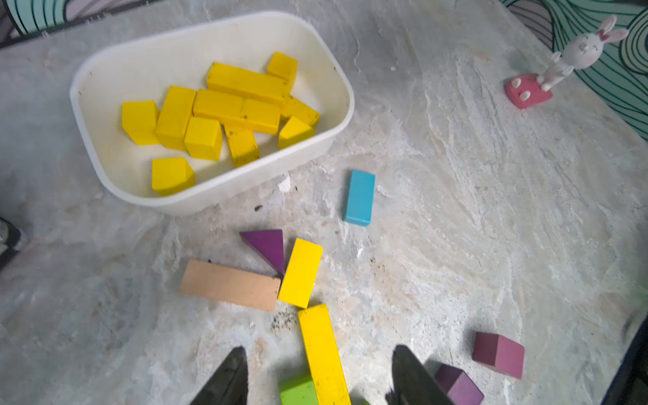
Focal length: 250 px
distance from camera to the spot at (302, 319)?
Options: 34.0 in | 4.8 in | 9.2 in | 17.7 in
9.2 in

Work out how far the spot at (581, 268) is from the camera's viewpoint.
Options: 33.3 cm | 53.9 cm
33.3 cm

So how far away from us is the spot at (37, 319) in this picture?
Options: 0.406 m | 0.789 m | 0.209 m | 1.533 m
0.209 m

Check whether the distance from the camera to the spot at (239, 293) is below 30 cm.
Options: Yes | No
Yes

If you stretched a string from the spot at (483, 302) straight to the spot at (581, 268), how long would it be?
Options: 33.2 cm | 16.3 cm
16.3 cm

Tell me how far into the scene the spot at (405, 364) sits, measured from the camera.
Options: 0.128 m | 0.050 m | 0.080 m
0.080 m

